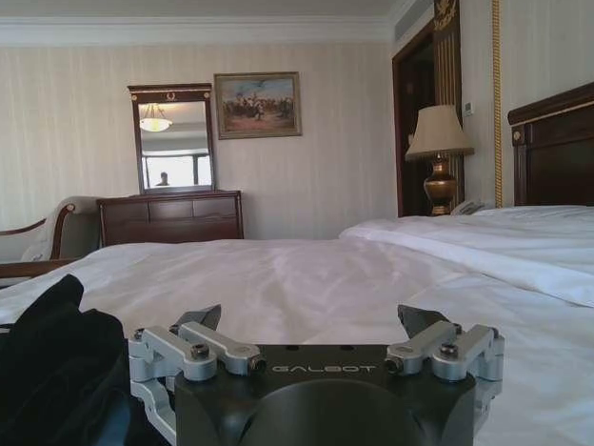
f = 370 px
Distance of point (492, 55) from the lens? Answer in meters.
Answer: Its depth is about 2.214 m.
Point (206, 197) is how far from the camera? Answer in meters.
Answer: It's roughly 3.065 m from the lens.
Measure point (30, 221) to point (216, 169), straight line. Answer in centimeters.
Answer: They're about 173.1 cm apart.
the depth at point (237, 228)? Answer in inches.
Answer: Looks like 122.6 in.
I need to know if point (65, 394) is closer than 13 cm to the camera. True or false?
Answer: false
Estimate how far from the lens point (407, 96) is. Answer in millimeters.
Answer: That's 3539 mm.
